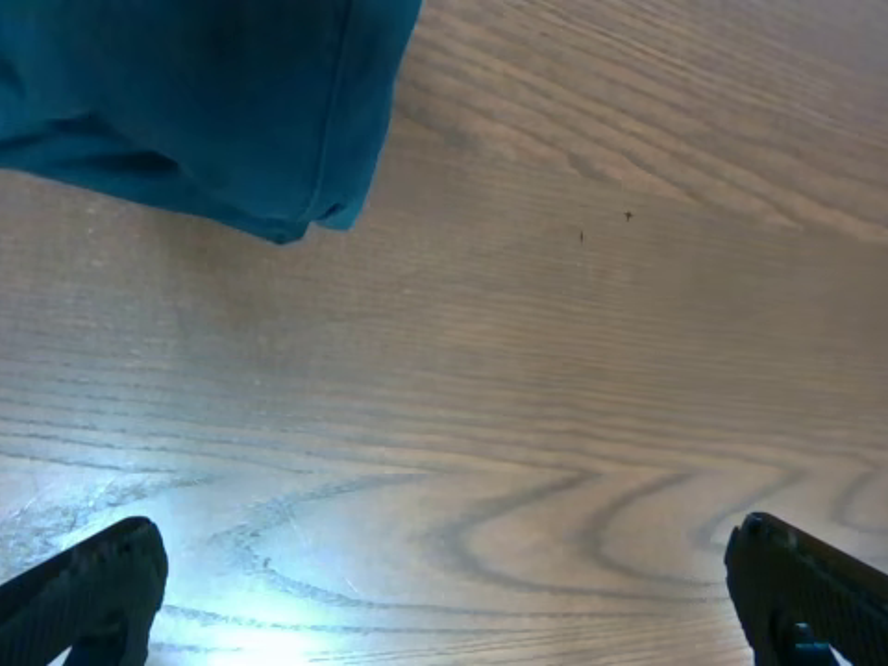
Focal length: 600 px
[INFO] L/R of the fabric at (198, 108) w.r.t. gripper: Left.
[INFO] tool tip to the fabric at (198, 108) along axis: 14.4 centimetres.
